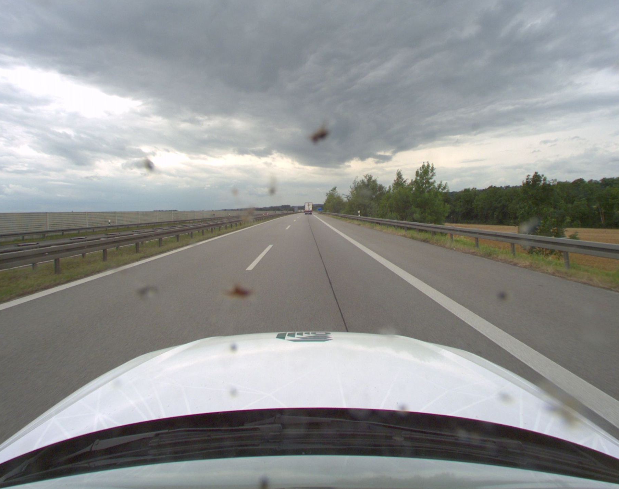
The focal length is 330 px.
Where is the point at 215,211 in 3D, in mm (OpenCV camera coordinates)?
(-21613, -7510, 75033)

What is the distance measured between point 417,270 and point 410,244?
19.1 ft

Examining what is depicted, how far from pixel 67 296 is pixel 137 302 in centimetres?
164

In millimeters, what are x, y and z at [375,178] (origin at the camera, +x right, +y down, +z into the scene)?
(9196, -9264, 46249)

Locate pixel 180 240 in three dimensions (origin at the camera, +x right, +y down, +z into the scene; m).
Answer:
(-6.48, -0.23, 16.53)

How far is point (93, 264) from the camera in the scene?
30.5 feet

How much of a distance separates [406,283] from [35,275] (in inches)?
332

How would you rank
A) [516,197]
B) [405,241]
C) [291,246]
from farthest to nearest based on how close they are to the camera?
[516,197]
[405,241]
[291,246]

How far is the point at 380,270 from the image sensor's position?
27.0ft

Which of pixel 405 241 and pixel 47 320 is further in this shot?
pixel 405 241

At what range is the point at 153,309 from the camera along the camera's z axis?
17.1 ft

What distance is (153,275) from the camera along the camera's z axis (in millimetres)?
7941

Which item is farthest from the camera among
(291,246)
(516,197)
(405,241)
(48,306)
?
(516,197)

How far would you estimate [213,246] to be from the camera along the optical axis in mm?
13998

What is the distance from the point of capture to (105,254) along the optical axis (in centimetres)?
1145

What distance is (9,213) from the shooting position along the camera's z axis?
79.0ft

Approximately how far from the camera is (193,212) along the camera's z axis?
61.2 metres

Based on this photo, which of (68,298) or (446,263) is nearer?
(68,298)

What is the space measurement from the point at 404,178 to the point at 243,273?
44.2 m

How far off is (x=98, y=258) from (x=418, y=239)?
12872 mm

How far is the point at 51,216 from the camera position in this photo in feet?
92.5

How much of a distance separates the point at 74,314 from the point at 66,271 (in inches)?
169

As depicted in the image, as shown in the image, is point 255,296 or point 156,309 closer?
point 156,309
